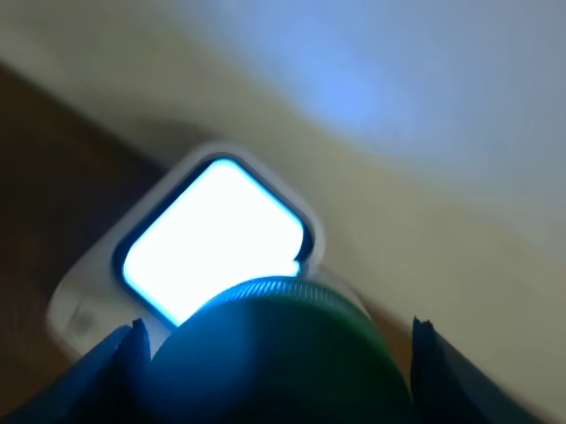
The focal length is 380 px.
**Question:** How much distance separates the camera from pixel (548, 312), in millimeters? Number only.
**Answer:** 247

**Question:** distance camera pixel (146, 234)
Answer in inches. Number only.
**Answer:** 7.0

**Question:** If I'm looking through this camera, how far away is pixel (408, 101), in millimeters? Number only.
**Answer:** 182

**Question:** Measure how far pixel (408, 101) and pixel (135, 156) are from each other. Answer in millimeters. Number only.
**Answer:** 192

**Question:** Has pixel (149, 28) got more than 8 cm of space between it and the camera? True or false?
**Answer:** true

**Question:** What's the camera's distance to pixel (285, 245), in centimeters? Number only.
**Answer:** 19.7

